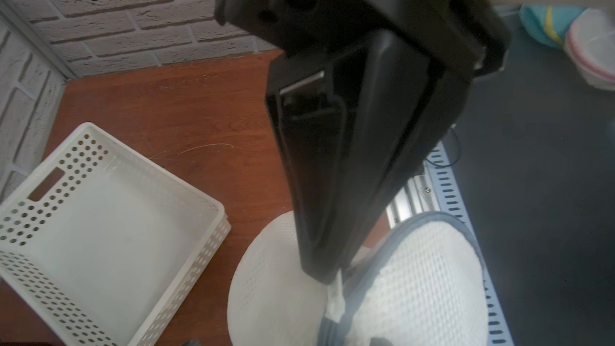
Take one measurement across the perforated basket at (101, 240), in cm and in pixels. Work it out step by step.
True size ≈ 33.8 cm
Edges: (34, 170), (177, 309)
Apparent size = √((177 − 34)² + (309 − 170)²) = 199 px
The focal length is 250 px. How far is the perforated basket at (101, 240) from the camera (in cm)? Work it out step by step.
Depth = focal length × true size ÷ apparent size = 250 × 33.8 ÷ 199 = 42.5 cm
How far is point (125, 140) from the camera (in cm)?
53.9
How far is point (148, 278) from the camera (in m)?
0.424
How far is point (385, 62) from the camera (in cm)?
6.5
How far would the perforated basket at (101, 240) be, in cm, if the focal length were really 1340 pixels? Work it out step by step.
Depth = focal length × true size ÷ apparent size = 1340 × 33.8 ÷ 199 = 227.6 cm
